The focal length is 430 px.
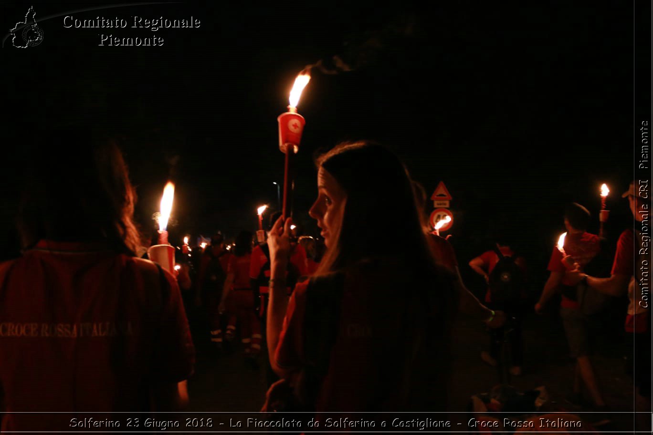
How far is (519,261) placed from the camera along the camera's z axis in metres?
6.53

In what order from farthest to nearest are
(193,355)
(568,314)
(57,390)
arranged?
(568,314)
(193,355)
(57,390)

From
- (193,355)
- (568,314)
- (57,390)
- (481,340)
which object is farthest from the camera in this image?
(481,340)

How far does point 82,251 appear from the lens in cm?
162

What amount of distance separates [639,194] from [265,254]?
4417 millimetres

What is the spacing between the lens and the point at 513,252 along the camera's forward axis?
6531 millimetres

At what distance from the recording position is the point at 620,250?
400cm

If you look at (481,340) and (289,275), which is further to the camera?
(481,340)

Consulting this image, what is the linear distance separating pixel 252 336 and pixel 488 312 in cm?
531

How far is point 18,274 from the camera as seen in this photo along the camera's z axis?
62.3 inches

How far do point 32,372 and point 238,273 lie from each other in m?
5.92

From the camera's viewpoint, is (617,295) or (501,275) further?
(501,275)

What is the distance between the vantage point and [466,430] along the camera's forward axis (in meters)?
4.21

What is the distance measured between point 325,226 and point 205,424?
3.71 meters

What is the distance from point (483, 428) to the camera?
2988mm

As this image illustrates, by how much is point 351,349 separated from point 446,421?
58 centimetres

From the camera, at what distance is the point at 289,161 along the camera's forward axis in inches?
92.8

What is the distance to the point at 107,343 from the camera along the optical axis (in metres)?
1.58

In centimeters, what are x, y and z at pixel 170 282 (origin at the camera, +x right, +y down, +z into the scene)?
(-63, 26, 174)

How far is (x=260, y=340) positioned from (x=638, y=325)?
5.08 m

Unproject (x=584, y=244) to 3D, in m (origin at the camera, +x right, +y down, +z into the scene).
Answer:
(2.91, 0.30, 4.85)

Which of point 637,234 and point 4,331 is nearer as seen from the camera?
point 4,331

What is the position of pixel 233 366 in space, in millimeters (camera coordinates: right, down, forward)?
(-1549, 2480, 7164)
